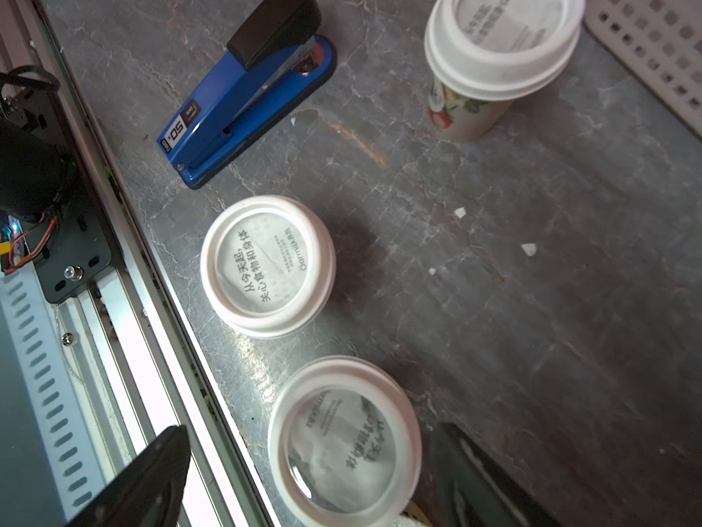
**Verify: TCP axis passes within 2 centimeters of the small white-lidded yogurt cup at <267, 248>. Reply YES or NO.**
NO

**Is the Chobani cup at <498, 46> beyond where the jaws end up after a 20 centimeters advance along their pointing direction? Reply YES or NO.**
NO

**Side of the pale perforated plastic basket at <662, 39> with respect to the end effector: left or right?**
right

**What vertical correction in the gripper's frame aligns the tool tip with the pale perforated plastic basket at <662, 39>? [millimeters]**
up: 124 millimeters

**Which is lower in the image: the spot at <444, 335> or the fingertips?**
the fingertips

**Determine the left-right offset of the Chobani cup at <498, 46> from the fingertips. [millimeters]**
right: 97 millimeters

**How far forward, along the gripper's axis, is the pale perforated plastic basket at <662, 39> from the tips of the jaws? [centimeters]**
about 18.5 centimeters

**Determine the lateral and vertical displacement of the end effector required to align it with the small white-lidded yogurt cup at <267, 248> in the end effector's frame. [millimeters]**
left: 22 millimeters, up: 22 millimeters

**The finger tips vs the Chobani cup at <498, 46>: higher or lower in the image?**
lower

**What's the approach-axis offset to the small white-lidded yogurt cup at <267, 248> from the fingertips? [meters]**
about 0.092 meters

